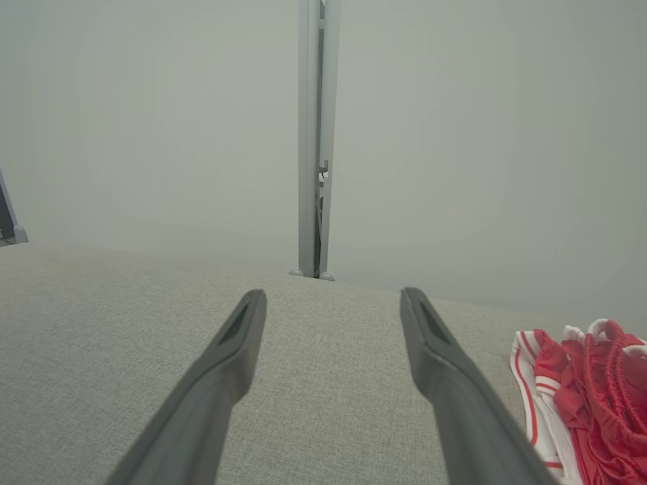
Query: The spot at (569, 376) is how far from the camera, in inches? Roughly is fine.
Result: about 10 inches
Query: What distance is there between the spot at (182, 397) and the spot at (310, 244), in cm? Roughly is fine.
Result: about 73 centimeters
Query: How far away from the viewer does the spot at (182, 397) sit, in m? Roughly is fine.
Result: about 0.06 meters
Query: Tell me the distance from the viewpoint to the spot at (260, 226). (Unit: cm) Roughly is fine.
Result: about 81 centimeters
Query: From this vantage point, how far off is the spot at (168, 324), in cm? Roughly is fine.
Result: about 34 centimeters
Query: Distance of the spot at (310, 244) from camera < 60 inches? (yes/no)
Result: yes
